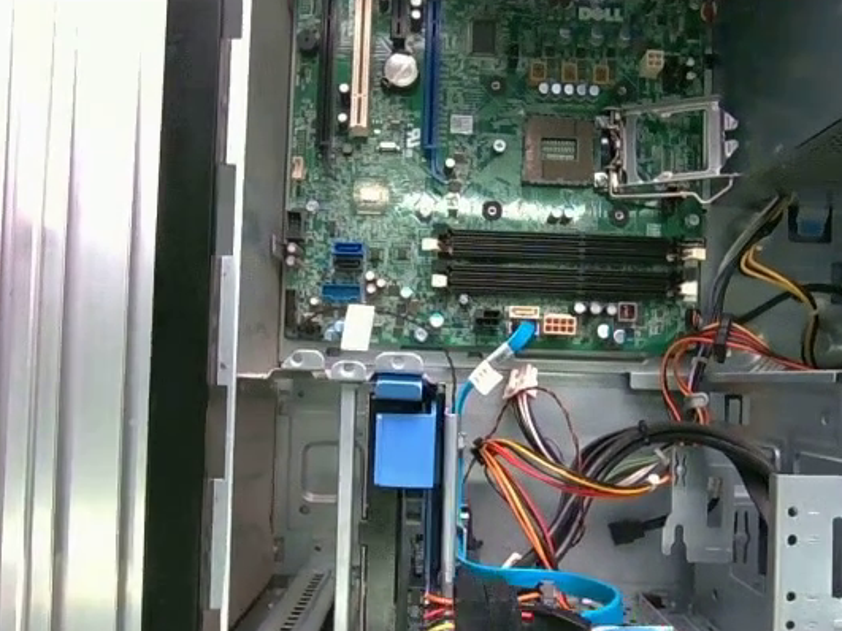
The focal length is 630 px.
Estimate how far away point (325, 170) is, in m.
0.364
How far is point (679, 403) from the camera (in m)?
0.363
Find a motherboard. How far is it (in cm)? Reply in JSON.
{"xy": [506, 138], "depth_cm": 36.8}
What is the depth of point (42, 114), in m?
0.381
